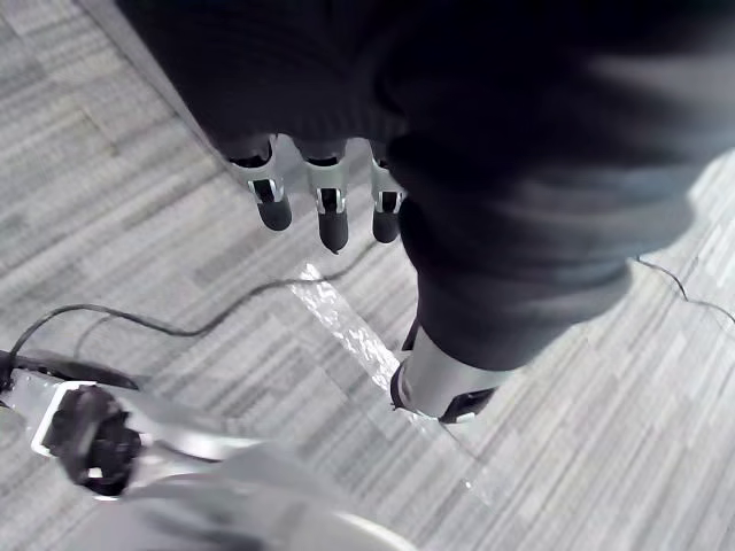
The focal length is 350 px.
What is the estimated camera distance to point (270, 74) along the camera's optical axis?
7.4 cm

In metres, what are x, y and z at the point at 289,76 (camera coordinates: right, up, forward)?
(-0.018, 0.045, 0.074)

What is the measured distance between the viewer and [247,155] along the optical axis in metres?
0.12

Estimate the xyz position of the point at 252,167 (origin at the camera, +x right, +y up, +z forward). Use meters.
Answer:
(-0.049, 0.047, 0.136)

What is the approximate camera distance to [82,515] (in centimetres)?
50.4

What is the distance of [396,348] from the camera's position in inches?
27.29

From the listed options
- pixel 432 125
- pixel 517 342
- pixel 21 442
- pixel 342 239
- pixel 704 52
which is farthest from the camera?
pixel 21 442

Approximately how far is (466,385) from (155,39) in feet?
0.40

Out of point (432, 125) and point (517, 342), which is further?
point (517, 342)

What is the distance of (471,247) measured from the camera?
75 millimetres

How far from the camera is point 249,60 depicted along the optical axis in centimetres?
7.2

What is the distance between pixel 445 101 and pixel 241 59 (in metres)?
0.04

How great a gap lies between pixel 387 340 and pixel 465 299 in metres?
0.61

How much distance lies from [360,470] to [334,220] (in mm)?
570

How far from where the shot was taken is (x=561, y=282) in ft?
0.26

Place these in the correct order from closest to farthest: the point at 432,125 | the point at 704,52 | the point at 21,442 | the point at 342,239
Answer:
the point at 704,52 < the point at 432,125 < the point at 342,239 < the point at 21,442

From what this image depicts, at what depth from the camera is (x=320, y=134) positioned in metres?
0.09

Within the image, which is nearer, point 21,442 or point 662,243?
point 662,243

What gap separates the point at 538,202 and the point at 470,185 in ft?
0.04

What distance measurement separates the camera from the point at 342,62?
67 mm

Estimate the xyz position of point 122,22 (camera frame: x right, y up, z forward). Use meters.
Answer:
(-0.451, 0.468, 0.610)

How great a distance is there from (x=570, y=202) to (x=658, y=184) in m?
0.01

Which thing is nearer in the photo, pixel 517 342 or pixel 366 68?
pixel 366 68
